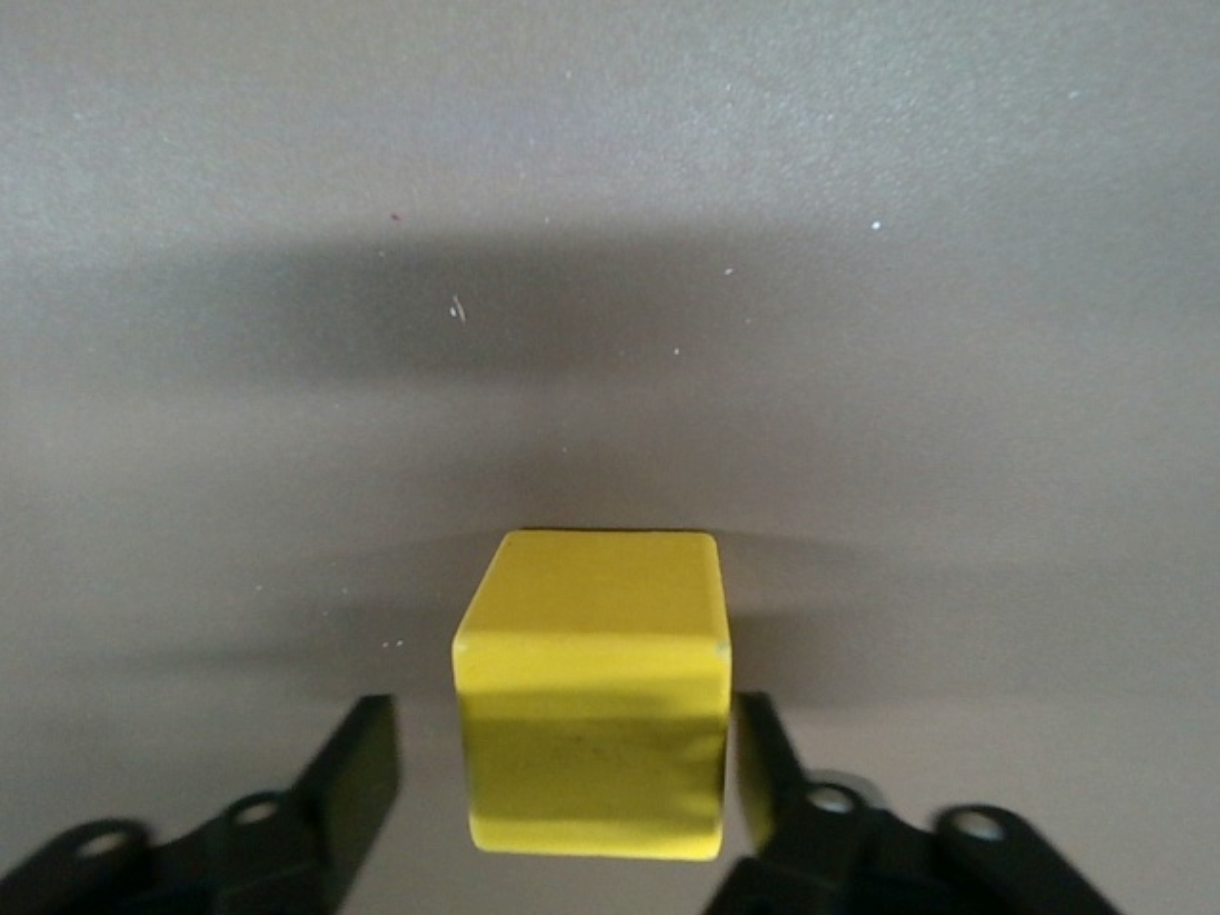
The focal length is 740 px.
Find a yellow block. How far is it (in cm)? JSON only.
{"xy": [591, 643], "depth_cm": 13.7}
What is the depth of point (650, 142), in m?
0.153
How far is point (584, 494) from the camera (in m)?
0.179
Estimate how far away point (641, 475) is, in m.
0.176
